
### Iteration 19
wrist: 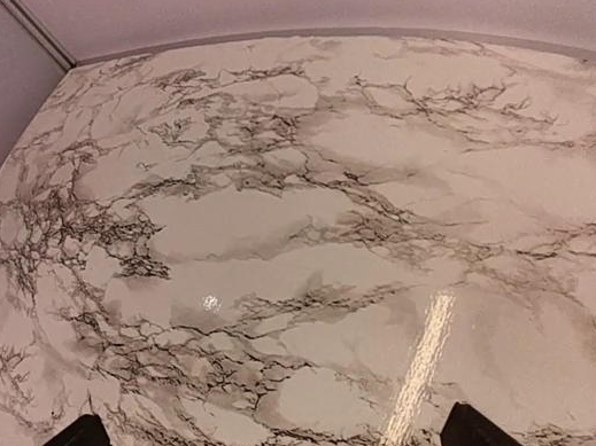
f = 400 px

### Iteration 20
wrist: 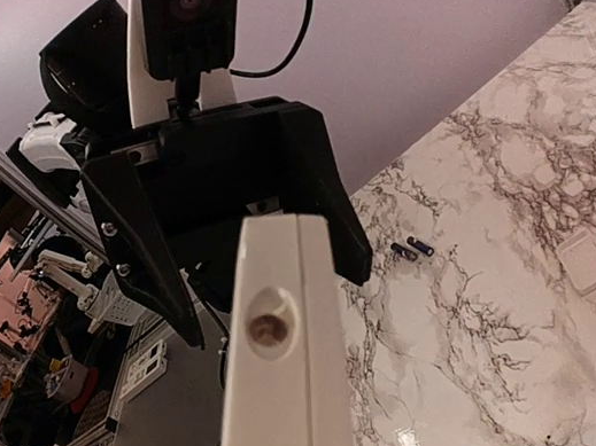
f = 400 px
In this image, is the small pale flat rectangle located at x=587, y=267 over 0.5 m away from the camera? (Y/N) N
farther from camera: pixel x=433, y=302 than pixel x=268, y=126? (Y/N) Y
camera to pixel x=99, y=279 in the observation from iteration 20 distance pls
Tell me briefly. About 1.216 m.
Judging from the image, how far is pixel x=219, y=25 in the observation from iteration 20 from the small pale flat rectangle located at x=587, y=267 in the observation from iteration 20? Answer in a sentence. It's about 0.332 m.
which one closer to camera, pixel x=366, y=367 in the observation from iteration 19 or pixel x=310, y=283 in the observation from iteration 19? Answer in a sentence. I'd say pixel x=366, y=367 in the observation from iteration 19.
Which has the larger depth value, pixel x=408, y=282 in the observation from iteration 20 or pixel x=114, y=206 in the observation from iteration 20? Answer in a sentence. Pixel x=408, y=282 in the observation from iteration 20 is deeper.
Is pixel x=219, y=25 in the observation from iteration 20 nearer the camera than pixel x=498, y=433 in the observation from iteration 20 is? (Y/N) Y
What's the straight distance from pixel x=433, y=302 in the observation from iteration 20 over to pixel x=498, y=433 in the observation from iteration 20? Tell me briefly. Close to 0.161 m.
